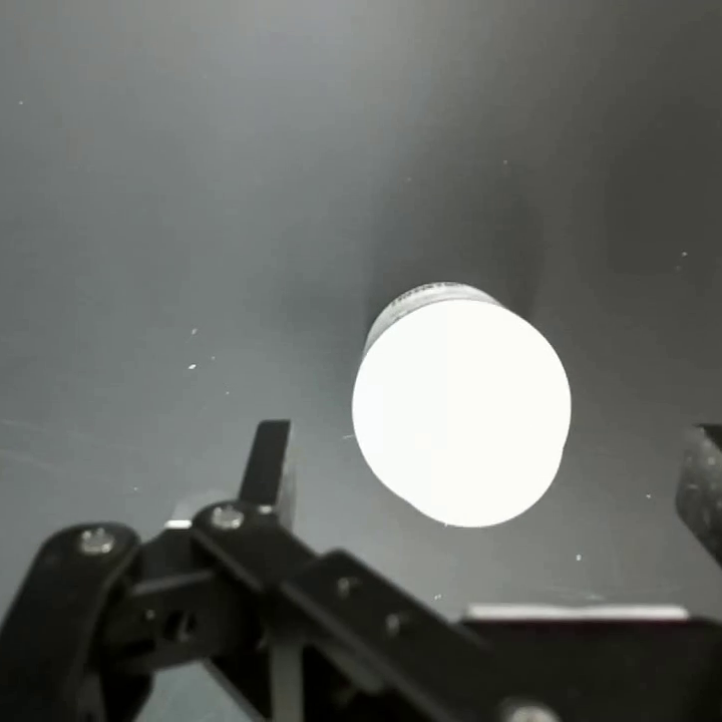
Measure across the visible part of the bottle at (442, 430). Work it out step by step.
Real span ≈ 5.2 cm
Opposite edges: (398, 495), (521, 318)
Span in pixels = sqrt((521 - 398)^2 + (495 - 318)^2) = 216 px
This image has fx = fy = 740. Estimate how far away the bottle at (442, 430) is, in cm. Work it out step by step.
Distance = focal length * real span / span in pixels = 740 * 5.2 / 216 = 17.8 cm
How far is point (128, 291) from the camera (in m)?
0.26
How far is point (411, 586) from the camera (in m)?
0.28
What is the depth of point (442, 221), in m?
0.25
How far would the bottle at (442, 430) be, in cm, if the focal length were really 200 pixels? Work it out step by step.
Distance = focal length * real span / span in pixels = 200 * 5.2 / 216 = 4.8 cm
